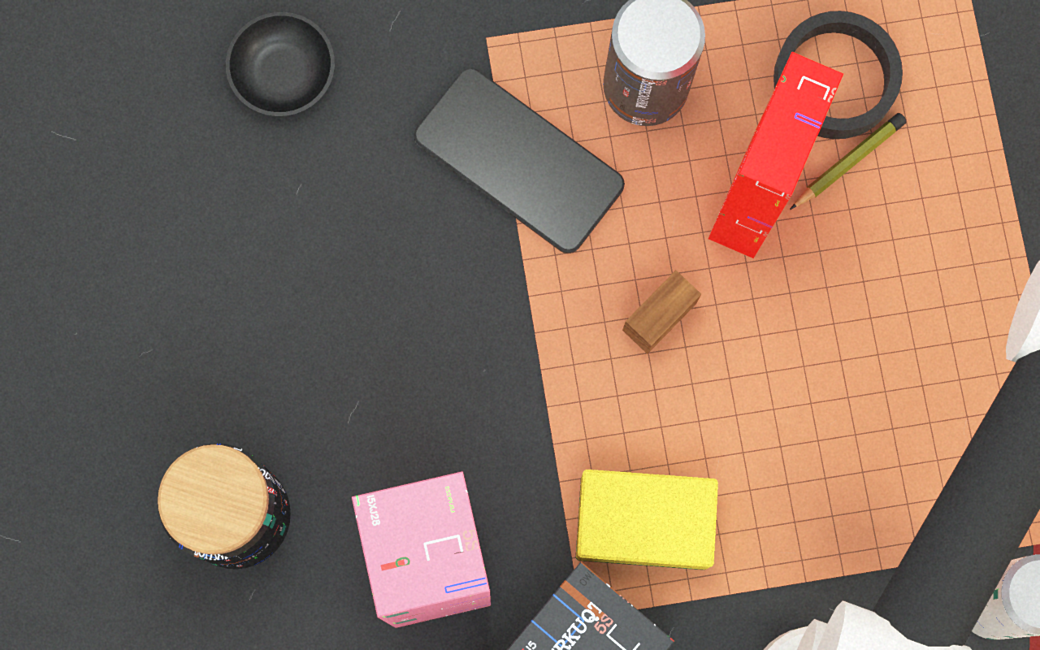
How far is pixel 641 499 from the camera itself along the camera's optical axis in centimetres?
136.9

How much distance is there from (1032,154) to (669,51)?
0.32m

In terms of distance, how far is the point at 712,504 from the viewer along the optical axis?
4.490 ft

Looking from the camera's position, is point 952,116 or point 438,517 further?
point 952,116

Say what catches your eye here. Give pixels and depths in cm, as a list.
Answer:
- jar [223, 506]: 127.6 cm

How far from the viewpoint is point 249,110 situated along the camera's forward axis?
1.46 meters

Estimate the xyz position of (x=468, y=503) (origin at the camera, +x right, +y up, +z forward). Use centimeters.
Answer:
(-3.2, -11.1, 118.9)

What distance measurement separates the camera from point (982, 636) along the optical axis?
1386 millimetres

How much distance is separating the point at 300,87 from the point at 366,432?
10.67 inches

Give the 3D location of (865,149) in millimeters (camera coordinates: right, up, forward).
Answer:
(262, 133, 1450)

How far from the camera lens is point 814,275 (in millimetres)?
1441

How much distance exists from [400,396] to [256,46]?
29.2 cm

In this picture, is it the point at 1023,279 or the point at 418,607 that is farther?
the point at 1023,279

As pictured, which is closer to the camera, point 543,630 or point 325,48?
point 543,630

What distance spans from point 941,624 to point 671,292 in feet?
1.20

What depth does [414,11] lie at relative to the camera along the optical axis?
147.8 cm

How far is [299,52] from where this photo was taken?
1467 millimetres

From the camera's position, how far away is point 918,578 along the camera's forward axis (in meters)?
1.14
